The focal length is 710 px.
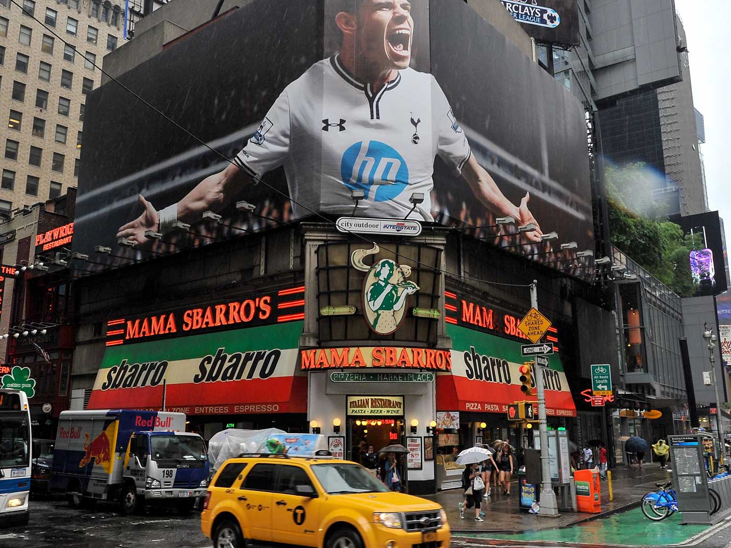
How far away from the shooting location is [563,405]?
34155mm

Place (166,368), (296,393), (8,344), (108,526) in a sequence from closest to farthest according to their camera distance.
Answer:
1. (108,526)
2. (296,393)
3. (166,368)
4. (8,344)

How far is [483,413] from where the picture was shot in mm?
31388

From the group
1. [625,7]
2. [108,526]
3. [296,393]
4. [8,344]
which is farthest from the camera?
[625,7]

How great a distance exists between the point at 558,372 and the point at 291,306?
1527 cm

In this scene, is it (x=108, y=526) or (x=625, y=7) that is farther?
(x=625, y=7)

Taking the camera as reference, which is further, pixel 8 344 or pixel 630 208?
pixel 630 208

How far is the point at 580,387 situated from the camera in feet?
129

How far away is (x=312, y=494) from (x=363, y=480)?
1.09 metres

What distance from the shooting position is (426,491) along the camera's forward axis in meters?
26.1

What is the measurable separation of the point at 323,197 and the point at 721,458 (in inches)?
936

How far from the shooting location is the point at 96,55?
245 feet

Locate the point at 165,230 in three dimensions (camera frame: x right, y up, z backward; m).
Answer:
(-9.44, 2.05, -33.67)

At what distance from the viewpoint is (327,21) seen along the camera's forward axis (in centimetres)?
2869

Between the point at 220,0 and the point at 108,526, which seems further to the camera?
the point at 220,0

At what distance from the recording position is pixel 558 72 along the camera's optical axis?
5493 cm

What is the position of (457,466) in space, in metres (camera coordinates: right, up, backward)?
(3.14, -6.58, -24.70)

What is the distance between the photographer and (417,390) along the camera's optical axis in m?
26.8

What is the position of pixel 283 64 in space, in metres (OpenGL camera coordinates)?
(-3.43, 8.76, -29.57)

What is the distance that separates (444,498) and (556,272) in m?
17.0

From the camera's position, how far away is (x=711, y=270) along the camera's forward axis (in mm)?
76885

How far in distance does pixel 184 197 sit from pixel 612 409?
30062mm

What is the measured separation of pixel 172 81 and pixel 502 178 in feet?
56.3
